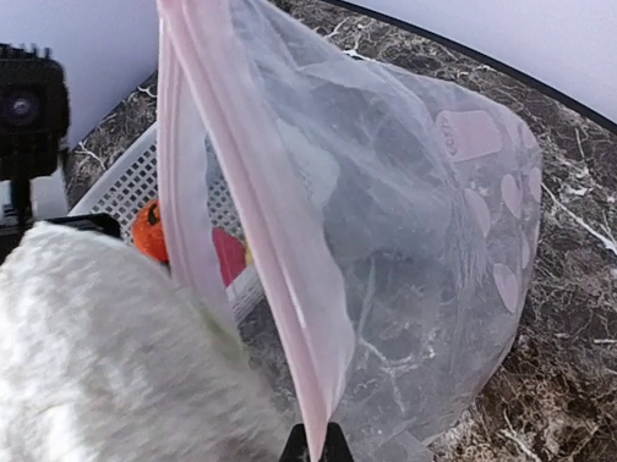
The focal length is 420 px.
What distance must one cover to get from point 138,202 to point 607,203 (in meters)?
0.549

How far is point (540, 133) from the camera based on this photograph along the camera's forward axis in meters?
0.425

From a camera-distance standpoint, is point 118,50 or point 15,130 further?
point 118,50

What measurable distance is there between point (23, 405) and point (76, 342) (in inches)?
0.81

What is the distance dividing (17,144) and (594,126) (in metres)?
0.534

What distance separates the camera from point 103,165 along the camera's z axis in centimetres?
66.9

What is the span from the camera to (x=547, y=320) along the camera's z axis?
1.107 ft

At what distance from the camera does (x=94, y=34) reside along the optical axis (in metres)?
0.674

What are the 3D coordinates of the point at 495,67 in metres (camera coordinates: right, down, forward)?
(0.248, -0.218, 0.493)

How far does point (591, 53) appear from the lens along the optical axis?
0.375m

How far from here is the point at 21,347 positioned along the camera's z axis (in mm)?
75

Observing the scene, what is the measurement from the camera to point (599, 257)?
1.127 ft

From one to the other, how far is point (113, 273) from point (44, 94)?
95 mm

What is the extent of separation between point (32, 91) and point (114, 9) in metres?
0.710

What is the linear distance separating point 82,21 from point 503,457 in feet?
2.970

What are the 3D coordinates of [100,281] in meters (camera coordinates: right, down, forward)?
(-0.048, 0.012, 0.088)

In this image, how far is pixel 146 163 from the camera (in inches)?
19.42

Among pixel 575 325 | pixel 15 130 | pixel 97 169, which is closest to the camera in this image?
pixel 15 130

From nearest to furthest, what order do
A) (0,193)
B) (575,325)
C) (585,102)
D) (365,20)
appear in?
(0,193), (575,325), (585,102), (365,20)

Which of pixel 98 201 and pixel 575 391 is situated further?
pixel 98 201

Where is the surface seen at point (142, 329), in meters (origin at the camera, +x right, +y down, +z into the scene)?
(-0.038, 0.023, 0.090)

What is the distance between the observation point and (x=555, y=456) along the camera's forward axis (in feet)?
0.922

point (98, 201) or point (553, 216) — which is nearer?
point (553, 216)
